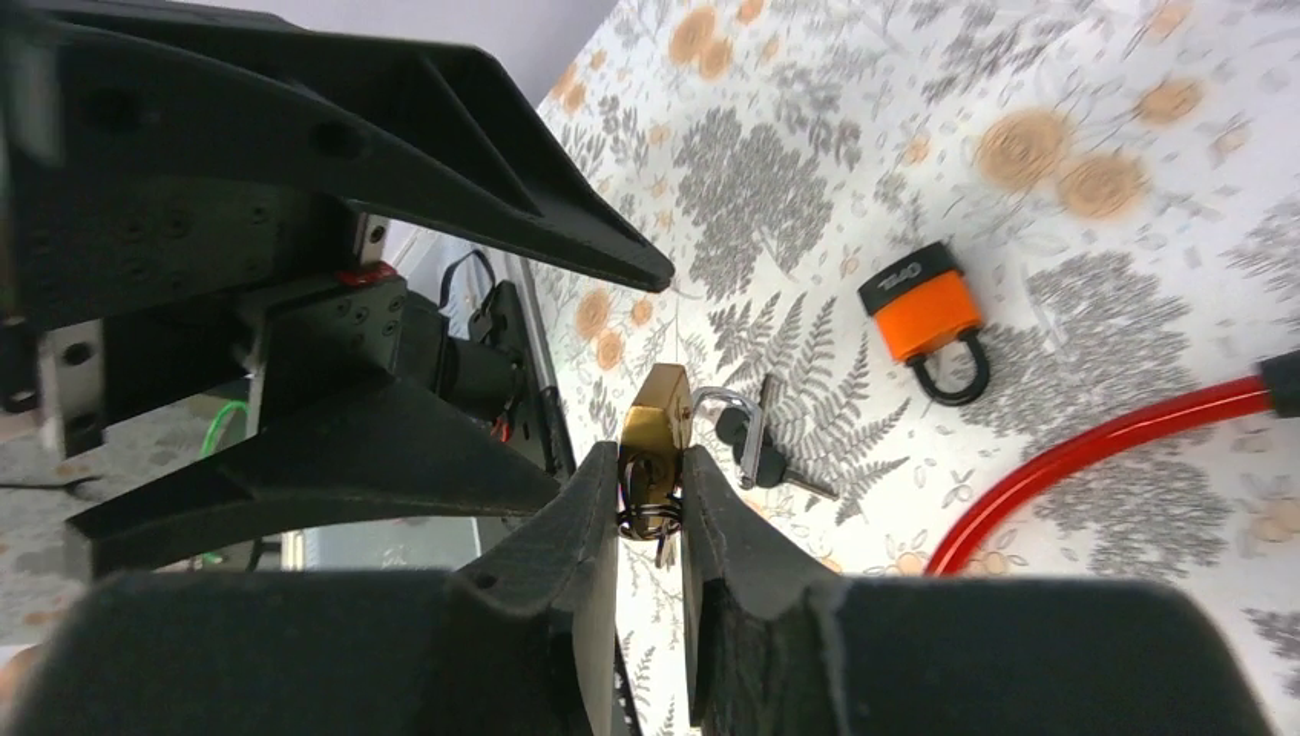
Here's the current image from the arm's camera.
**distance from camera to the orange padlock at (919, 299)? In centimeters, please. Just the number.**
30.1

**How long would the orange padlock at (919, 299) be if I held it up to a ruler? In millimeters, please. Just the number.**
72

